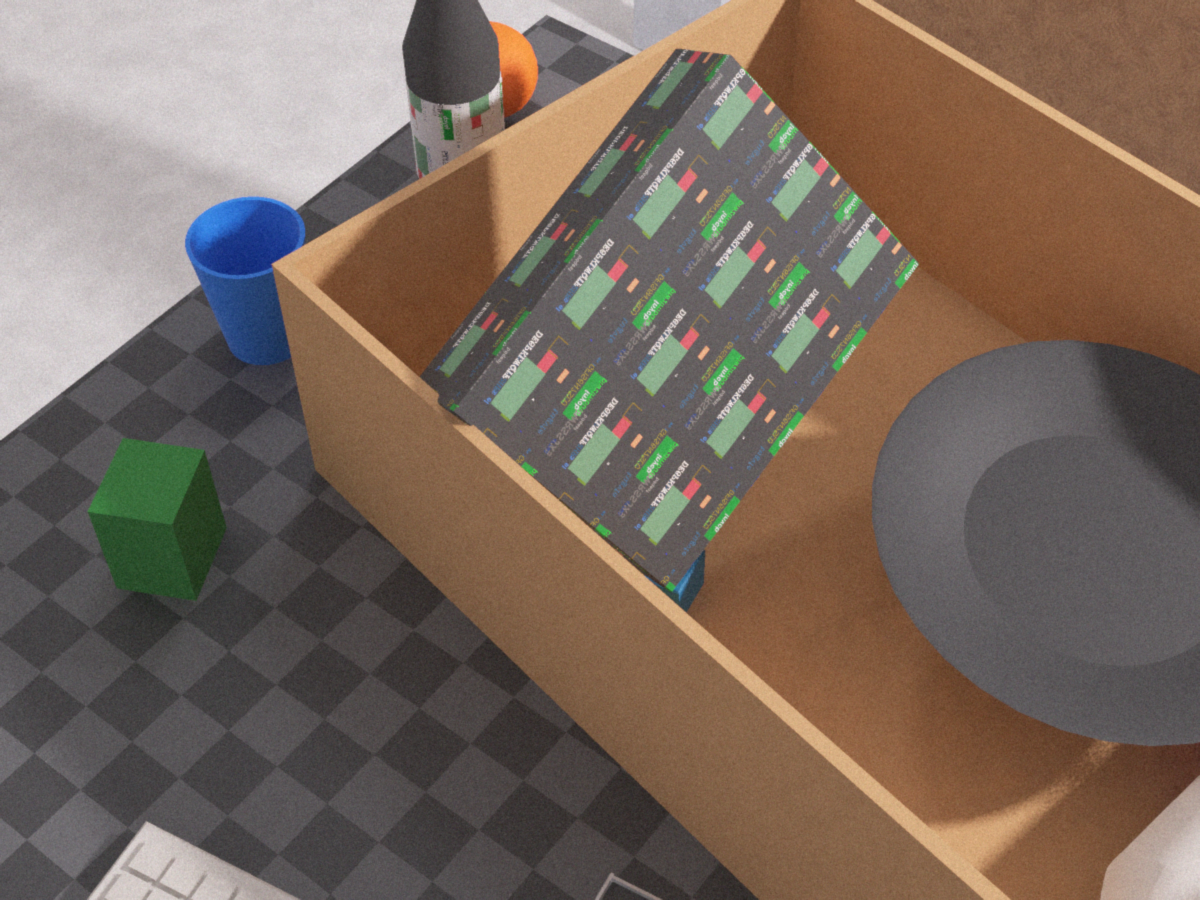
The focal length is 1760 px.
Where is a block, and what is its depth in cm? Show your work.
Location: (158, 518)
Edges: (146, 592), (169, 445)
Span in pixels = √((169 − 146)² + (592 − 445)²) = 149 px
Actual span ≈ 8.6 cm
Depth = focal length × actual span ÷ span in pixels = 1760 × 8.6 ÷ 149 = 101.6 cm
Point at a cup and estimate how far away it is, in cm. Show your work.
Location: (246, 251)
Edges: (231, 351), (250, 197)
Span in pixels = √((250 − 231)² + (351 − 197)²) = 155 px
Actual span ≈ 9.6 cm
Depth = focal length × actual span ÷ span in pixels = 1760 × 9.6 ÷ 155 = 109.0 cm
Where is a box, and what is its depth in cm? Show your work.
Location: (673, 314)
Edges: (551, 209), (808, 409)
Span in pixels = √((808 − 551)² + (409 − 209)²) = 326 px
Actual span ≈ 17.6 cm
Depth = focal length × actual span ÷ span in pixels = 1760 × 17.6 ÷ 326 = 95.0 cm
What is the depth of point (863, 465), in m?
1.048
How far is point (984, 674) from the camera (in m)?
0.858
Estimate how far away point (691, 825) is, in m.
0.892
